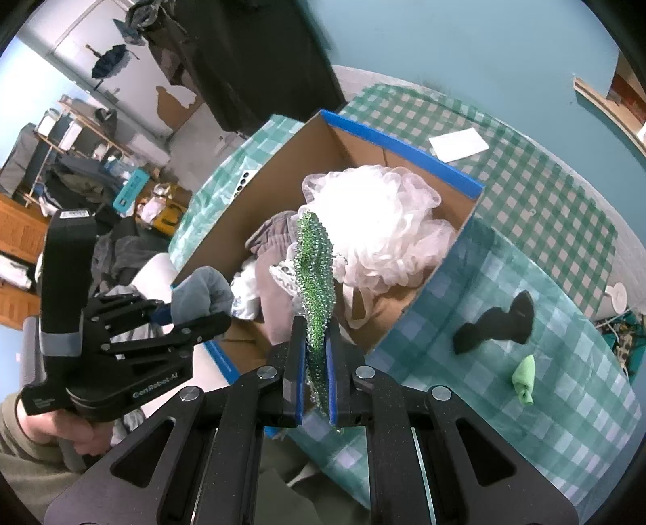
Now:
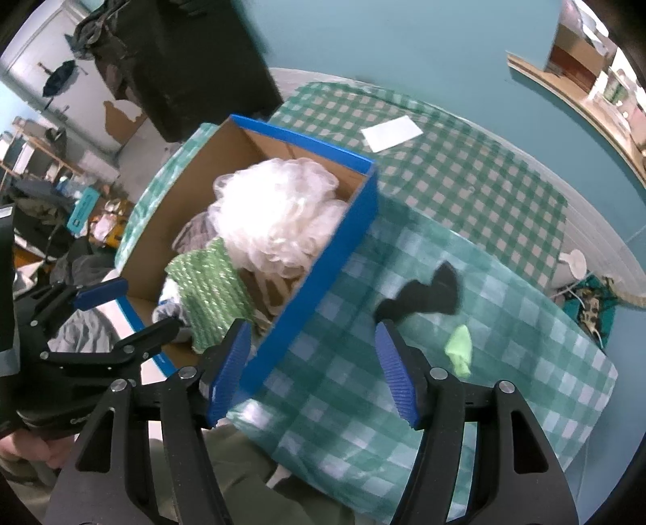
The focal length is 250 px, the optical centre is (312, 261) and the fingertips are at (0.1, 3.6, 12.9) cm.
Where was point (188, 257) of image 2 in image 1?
[276, 261]
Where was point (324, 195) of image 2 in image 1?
[427, 212]
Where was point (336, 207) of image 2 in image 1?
[443, 228]
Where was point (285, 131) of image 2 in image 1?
[385, 137]
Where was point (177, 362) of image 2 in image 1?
[241, 365]
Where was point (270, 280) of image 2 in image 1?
[358, 294]
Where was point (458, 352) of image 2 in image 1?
[524, 382]
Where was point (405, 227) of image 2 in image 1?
[489, 251]
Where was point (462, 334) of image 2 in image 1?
[529, 364]
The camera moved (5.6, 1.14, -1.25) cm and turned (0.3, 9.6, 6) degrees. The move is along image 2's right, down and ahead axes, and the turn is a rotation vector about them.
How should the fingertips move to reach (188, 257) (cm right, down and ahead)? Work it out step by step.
Match in image 1: (276, 261)
Lens distortion: too large to triangulate
Depth by eye ≈ 23.2 cm
Right of the camera ≈ -12.7 cm
Down from the camera ≈ -0.4 cm
Offset = (right, down, depth) − fingertips = (-12.7, -0.4, 23.2) − (0.1, 3.6, 12.9) = (-12.8, -4.0, 10.3) cm
Between the fingers? no
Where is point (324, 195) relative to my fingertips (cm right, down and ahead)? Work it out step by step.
Match in image 1: (427, 212)
Lens distortion: too large to triangulate
Depth by eye ≈ 24.6 cm
Right of the camera = (x − centre x) × depth / focal length = (324 − 312) × 24.6 / 250 = 1.2 cm
Down from the camera = (y − centre y) × depth / focal length = (195 − 261) × 24.6 / 250 = -6.5 cm
Offset = (right, down, depth) − fingertips = (1.2, -6.5, 24.6) − (0.1, 3.6, 12.9) = (1.1, -10.1, 11.7) cm
Between the fingers? no
